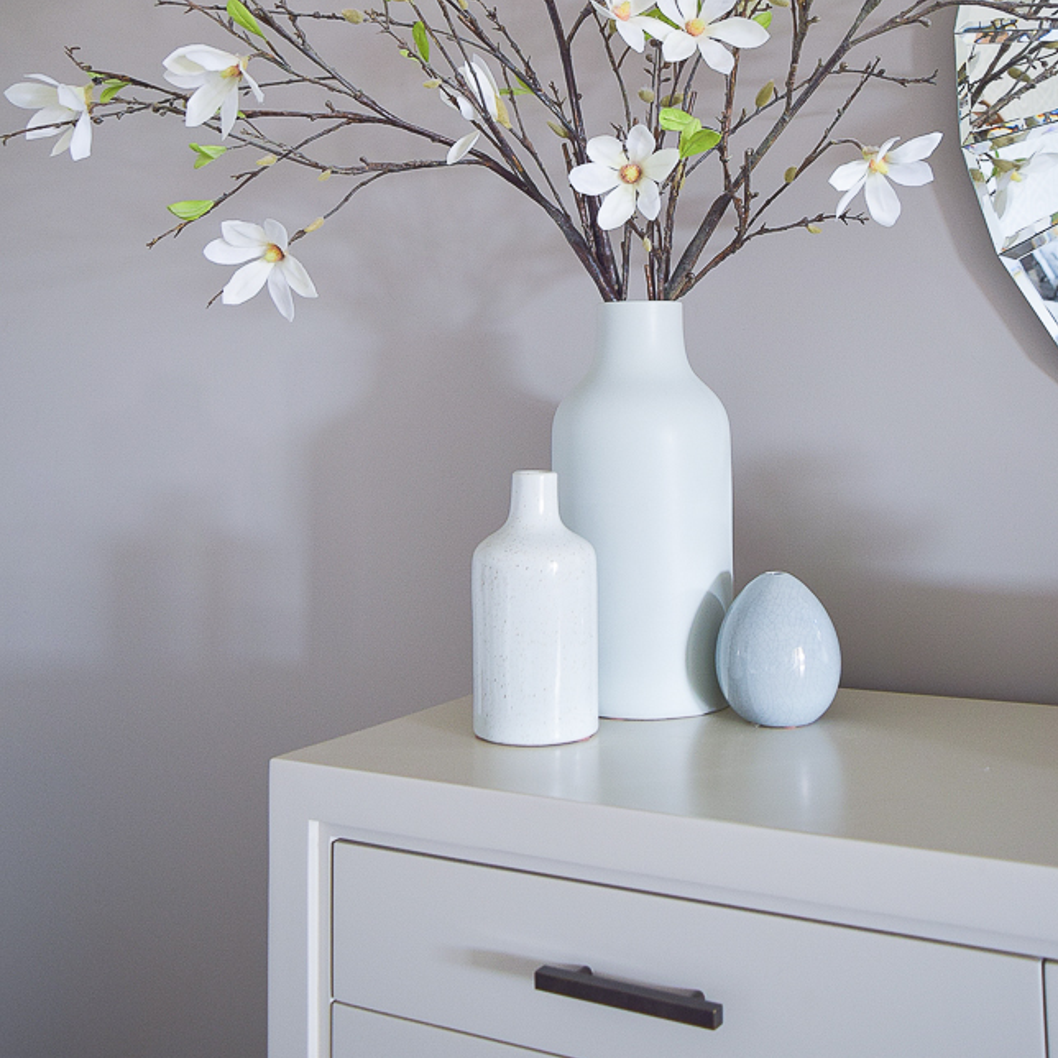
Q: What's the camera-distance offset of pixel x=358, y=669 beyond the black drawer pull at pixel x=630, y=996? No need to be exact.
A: About 68 cm
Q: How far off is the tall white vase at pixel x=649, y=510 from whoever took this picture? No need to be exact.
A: About 138 cm
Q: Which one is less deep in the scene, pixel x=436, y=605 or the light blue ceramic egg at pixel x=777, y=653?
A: The light blue ceramic egg at pixel x=777, y=653
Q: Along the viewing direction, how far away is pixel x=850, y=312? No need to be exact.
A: About 159 cm
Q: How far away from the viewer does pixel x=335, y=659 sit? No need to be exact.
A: About 182 cm
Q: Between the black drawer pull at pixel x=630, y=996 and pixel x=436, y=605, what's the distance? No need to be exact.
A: About 68 cm
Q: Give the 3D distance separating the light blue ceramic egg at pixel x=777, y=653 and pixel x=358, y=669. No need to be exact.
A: About 63 cm
